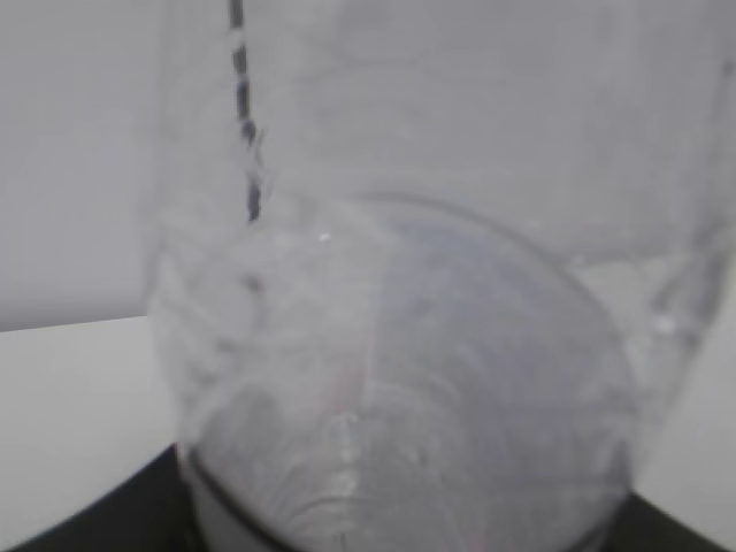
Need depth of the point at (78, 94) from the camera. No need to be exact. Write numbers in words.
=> Thirty-two centimetres.
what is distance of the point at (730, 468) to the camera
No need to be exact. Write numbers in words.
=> Twenty-seven centimetres.
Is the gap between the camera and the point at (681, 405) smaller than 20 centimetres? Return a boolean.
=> False
